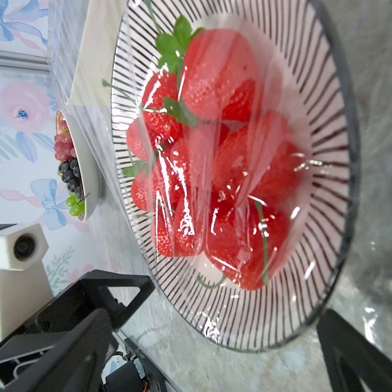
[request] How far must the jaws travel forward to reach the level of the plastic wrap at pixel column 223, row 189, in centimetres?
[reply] around 4.4 centimeters
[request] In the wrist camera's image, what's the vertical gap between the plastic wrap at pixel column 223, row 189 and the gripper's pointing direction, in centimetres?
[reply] up 3.8 centimeters
